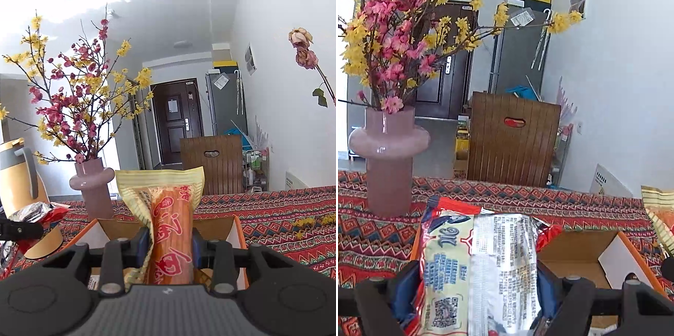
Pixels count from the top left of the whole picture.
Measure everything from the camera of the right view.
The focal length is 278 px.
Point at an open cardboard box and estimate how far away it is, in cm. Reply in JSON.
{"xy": [587, 251], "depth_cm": 43.7}
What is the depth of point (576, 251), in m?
0.436
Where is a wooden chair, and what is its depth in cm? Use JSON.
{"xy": [513, 140], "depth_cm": 119.5}
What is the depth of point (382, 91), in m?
0.397
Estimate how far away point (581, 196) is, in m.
0.703
